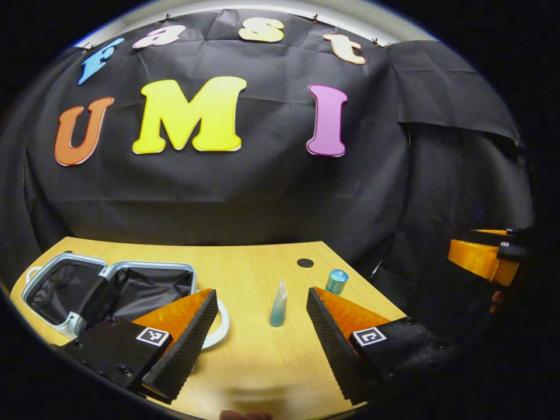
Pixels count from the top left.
From this vantage point, how far off is the surface at <414, 277> in cm? No need to be exact.
Answer:
59
I need to know which is nearer the camera, the surface at <288, 80> or the surface at <154, 101>.
Answer:
surface at <154, 101>
how much further is the surface at <251, 252> than the surface at <243, 116> from the cam
(in cm) No need to be exact.
Answer:
11
